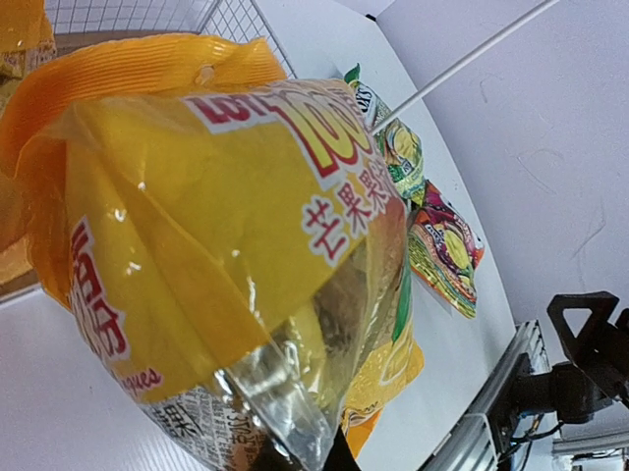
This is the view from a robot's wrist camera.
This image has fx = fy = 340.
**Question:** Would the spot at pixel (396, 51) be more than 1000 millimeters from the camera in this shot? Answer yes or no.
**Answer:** No

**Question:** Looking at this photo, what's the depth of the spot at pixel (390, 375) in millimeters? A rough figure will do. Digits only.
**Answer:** 128

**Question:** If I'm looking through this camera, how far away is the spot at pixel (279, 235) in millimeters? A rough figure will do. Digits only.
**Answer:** 69

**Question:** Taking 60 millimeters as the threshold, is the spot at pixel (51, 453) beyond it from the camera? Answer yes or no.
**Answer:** Yes

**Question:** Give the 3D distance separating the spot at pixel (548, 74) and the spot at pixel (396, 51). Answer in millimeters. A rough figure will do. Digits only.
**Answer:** 339

